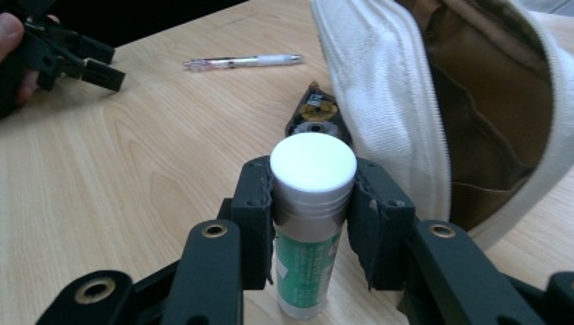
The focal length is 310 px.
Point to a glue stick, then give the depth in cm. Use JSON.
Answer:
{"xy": [311, 206], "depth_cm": 8.3}

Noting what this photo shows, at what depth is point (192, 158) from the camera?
0.25 m

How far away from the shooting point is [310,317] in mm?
145

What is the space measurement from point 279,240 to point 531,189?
0.09 m

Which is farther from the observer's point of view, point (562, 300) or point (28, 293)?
point (28, 293)

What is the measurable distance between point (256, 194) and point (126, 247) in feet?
0.51

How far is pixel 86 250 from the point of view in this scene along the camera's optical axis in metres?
0.20

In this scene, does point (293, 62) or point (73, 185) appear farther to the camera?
point (293, 62)

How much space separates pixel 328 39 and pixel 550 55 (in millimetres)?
89

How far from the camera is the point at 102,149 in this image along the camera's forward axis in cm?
27.3

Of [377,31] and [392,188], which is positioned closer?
[392,188]

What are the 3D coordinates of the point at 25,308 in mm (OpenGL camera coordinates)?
(-148, -83, -170)

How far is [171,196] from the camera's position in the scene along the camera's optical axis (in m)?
0.22

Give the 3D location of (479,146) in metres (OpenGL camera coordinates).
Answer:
(0.093, 0.008, -0.146)

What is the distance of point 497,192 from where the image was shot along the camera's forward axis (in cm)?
11.5

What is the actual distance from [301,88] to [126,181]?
0.18 metres

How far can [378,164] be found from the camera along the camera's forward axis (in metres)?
0.09

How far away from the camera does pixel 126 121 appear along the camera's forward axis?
0.997 ft
